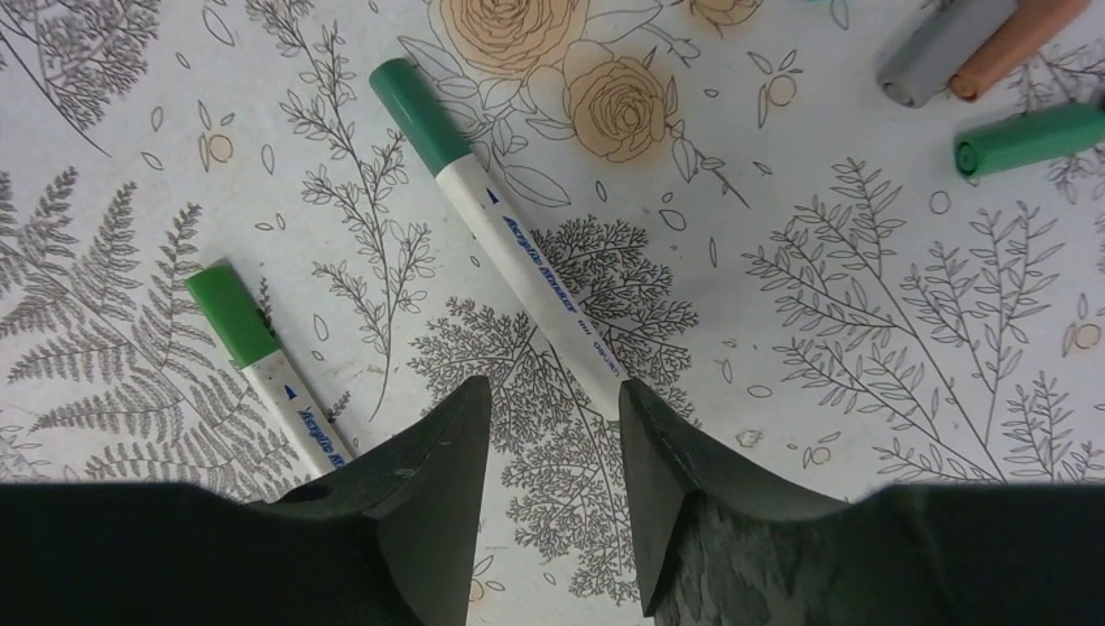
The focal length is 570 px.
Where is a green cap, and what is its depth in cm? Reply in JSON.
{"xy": [400, 88], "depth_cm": 14.6}
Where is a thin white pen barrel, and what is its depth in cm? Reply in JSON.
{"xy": [473, 192], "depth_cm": 15.1}
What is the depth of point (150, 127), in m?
0.161
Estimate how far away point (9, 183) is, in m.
0.167
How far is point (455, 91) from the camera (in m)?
0.155
